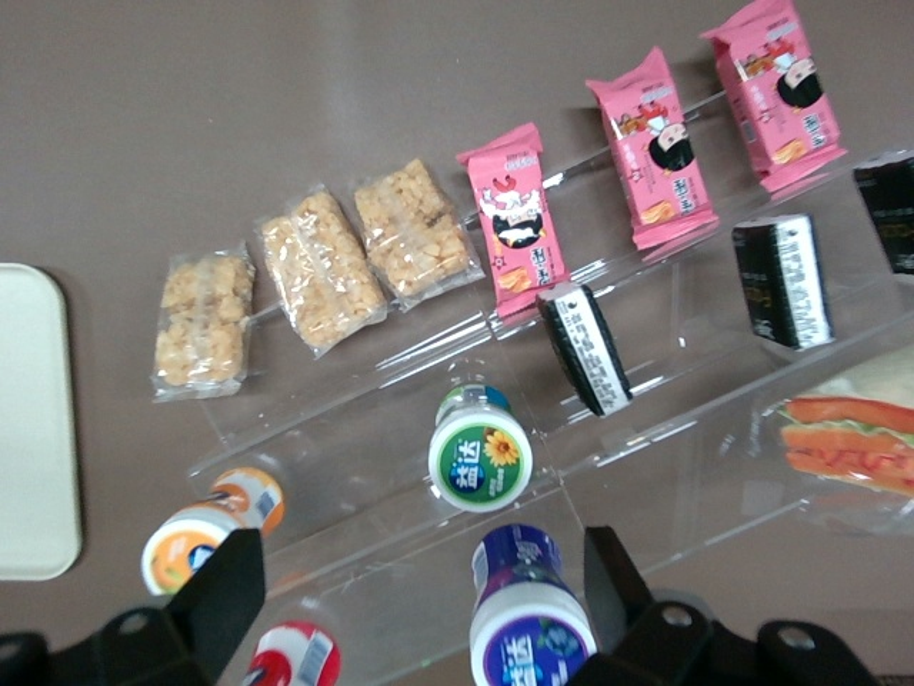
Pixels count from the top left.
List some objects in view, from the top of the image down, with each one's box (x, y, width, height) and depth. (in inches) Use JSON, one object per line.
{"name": "pink snack packet", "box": [701, 0, 144, 193], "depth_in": 14.2}
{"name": "pink snack packet", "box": [586, 47, 132, 203], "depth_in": 14.4}
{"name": "clear acrylic display stand", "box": [190, 97, 724, 588], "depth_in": 18.6}
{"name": "pink snack packet", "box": [457, 123, 110, 196], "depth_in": 14.6}
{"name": "black white packet", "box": [733, 214, 100, 136], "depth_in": 12.0}
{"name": "white plastic tray", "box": [0, 264, 81, 316], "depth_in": 18.3}
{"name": "black white packet", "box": [537, 282, 96, 134], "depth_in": 12.1}
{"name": "wrapped sandwich", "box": [781, 346, 133, 150], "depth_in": 10.4}

